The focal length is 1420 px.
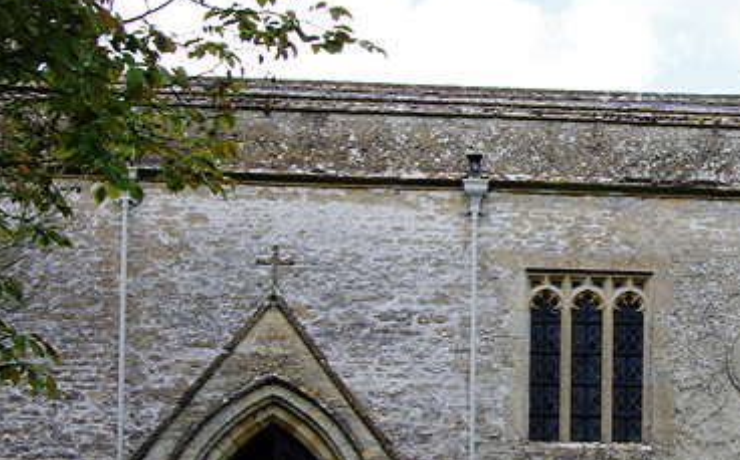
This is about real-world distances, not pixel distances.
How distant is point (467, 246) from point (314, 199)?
1.74 metres

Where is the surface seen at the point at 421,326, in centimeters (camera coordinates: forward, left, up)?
(1544, -56, -105)

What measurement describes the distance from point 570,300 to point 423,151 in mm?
2313

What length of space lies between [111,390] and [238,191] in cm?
252

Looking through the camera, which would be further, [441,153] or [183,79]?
[441,153]

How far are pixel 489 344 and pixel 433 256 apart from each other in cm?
115

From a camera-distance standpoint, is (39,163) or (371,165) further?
(371,165)

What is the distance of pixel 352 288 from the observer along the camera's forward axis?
1552 cm

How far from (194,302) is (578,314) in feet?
13.8

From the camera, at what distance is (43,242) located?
966cm

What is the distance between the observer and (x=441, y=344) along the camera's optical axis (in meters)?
15.4

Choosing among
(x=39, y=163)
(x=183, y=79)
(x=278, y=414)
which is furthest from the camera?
(x=278, y=414)

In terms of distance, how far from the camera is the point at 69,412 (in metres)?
15.3

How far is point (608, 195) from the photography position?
15799 mm

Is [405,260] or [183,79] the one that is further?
[405,260]

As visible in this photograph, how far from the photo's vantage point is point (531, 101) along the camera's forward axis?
17312mm

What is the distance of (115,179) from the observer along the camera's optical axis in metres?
8.77

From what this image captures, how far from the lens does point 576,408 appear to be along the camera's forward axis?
50.9 feet

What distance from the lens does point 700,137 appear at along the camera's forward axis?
1593 cm

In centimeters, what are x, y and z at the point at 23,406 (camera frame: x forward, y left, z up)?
(1543, 368, -189)

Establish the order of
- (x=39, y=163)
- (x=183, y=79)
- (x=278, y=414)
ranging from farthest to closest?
(x=278, y=414)
(x=39, y=163)
(x=183, y=79)

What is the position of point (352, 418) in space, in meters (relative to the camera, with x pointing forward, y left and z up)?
(14.43, 0.17, -1.92)

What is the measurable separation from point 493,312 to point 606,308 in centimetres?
128
